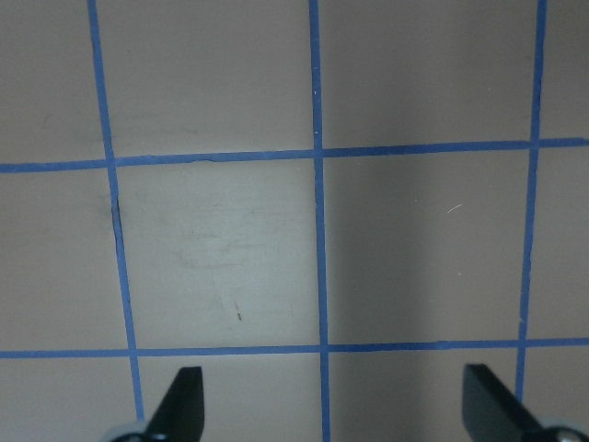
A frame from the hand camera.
Say the depth of the spot at (272, 426). [inches]
Approximately 21.7 in
Say the depth of the spot at (484, 376). [inches]
Approximately 5.2 in
Say the depth of the spot at (113, 418). [inches]
Approximately 21.9 in
Say the depth of the spot at (341, 176). [inches]
Approximately 19.2 in
Say the depth of the spot at (358, 245). [inches]
Approximately 19.8 in
Say the depth of the spot at (50, 322). [inches]
Approximately 21.0 in
